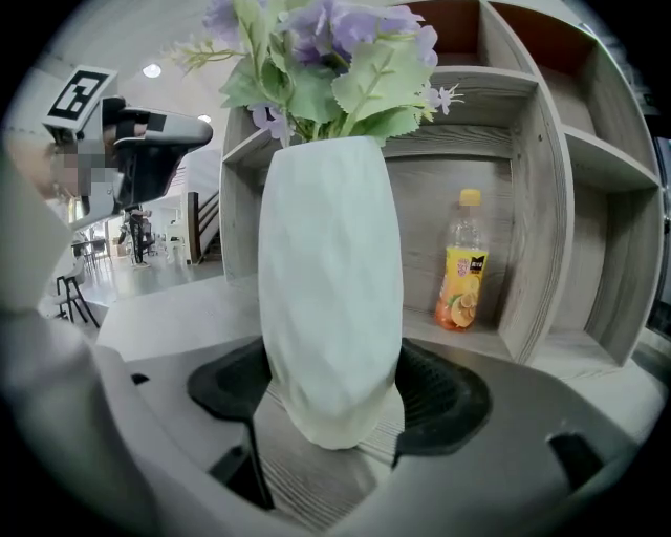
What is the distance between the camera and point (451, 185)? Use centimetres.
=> 21
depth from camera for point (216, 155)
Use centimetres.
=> 280
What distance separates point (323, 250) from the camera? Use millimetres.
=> 55
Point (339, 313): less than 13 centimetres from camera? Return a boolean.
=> true
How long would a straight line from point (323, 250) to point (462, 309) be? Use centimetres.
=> 24
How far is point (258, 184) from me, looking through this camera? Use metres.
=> 0.43
